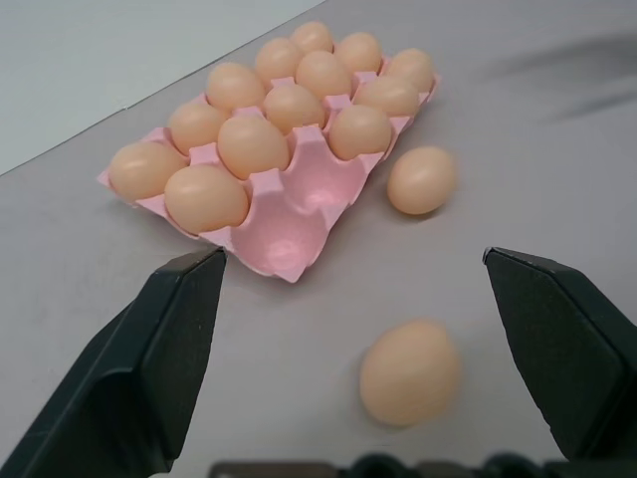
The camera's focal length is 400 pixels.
How wide does the hand have to open to take the egg near (410, 372)?
Answer:
4.0cm
Compute the depth of the egg near (410, 372) in camera coordinates.
Answer:
14.1cm
